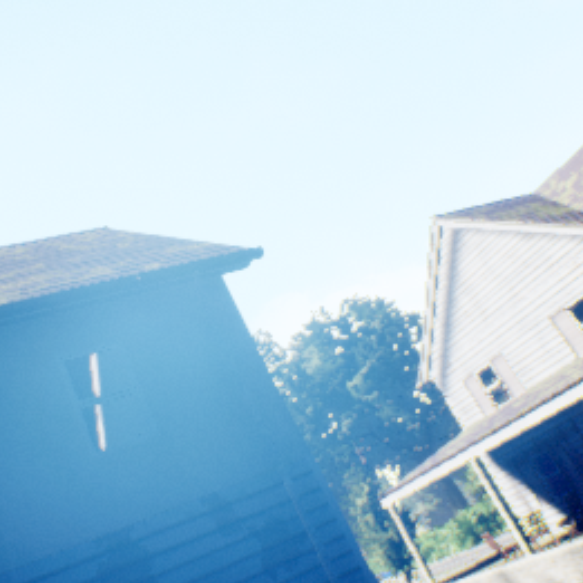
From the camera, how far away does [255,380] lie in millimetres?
11111

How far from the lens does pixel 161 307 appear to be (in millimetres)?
11128

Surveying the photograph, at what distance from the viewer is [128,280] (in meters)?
10.6

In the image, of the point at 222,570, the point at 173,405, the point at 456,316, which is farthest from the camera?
the point at 456,316

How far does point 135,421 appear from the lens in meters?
16.6

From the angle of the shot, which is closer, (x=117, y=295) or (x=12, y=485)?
(x=12, y=485)

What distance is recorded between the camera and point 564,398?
1933 centimetres

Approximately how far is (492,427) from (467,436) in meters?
3.19

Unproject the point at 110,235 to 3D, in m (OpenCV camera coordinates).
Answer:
(-4.28, -1.30, 16.12)

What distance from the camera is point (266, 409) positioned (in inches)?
430

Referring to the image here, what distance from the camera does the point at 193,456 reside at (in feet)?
33.0

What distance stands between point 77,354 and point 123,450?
1573 mm

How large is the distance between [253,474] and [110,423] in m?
9.05

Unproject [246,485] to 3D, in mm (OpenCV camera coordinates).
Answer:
(-708, 2731, 10173)

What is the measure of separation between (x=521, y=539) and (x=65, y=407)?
53.6 ft

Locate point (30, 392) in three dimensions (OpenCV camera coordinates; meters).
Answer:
(-3.69, 1.41, 9.57)

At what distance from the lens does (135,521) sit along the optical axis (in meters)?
9.27

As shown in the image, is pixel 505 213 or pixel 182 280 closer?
pixel 182 280

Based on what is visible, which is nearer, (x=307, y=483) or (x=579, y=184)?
(x=307, y=483)

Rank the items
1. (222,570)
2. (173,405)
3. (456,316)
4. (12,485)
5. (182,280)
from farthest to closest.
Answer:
(456,316)
(182,280)
(173,405)
(222,570)
(12,485)

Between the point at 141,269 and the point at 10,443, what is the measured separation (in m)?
3.52

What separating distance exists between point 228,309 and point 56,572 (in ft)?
15.7

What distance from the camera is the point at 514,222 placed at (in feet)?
81.9
